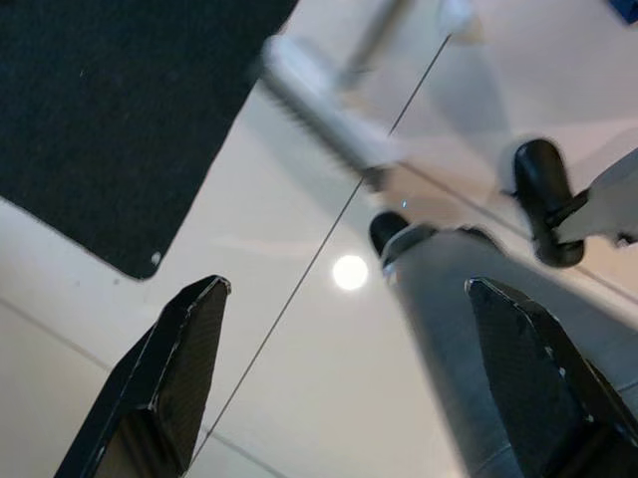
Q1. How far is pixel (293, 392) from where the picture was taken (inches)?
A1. 27.5

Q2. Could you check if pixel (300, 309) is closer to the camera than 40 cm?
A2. No.

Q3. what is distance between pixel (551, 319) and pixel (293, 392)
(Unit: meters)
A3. 0.674

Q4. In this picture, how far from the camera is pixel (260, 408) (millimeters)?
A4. 710

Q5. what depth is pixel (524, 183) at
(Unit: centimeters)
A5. 59.8

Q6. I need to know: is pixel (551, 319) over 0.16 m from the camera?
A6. No.

